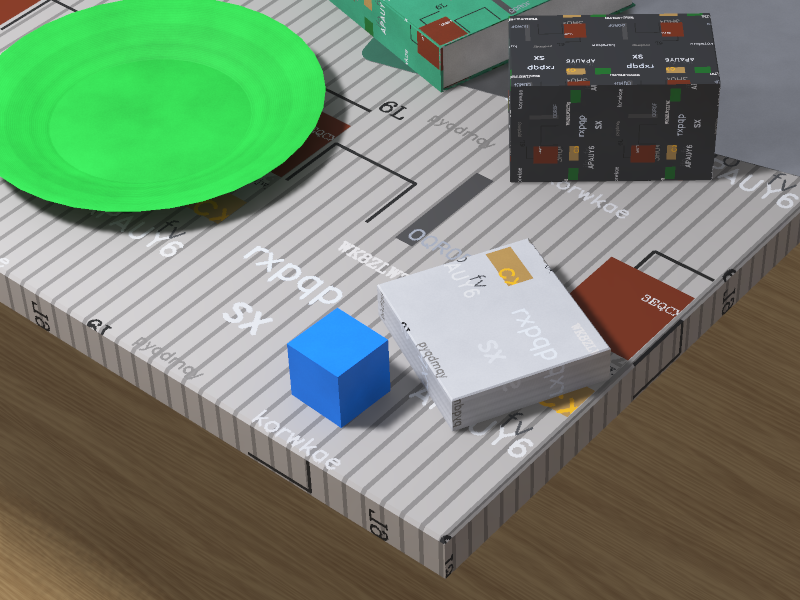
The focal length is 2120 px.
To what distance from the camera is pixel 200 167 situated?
1.236 meters

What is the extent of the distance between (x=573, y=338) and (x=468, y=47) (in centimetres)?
26.3

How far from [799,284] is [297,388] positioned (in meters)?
1.164

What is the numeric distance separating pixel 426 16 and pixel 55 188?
253 mm

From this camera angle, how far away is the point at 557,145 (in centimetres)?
120.3

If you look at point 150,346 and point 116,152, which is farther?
point 116,152

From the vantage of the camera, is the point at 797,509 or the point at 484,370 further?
the point at 797,509

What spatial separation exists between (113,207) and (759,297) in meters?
1.096

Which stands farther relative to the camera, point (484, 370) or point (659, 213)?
point (659, 213)

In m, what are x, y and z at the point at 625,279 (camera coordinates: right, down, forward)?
(0.123, -0.011, 1.159)

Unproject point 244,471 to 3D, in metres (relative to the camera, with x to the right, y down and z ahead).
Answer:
(-0.146, 0.161, 1.991)

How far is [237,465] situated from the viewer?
6.551ft

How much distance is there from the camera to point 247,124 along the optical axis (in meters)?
1.266

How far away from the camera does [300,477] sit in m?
1.082

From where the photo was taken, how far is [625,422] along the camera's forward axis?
2.023 metres

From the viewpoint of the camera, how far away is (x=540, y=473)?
42.33 inches

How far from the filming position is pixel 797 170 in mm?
1223
